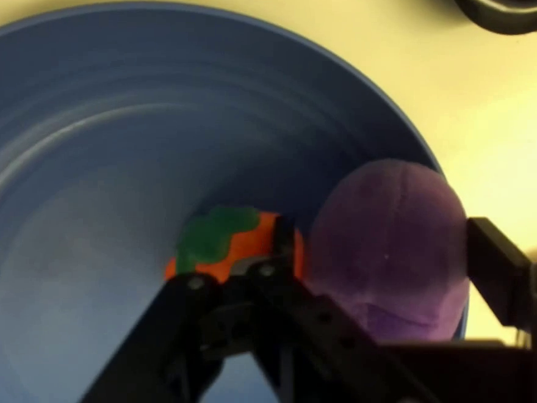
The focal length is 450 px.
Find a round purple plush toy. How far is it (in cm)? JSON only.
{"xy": [388, 269], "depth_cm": 15.5}
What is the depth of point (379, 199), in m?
0.16
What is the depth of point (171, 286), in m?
0.11
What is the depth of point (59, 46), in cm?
15.1
